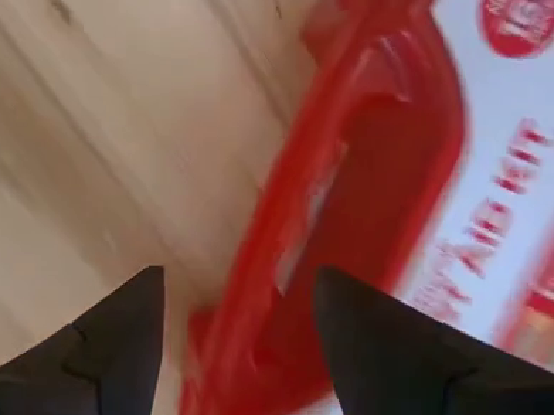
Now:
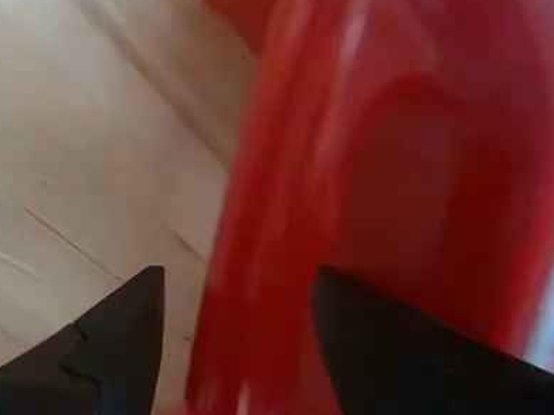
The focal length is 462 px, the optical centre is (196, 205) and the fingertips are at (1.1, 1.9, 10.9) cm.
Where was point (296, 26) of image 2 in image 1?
[334, 62]
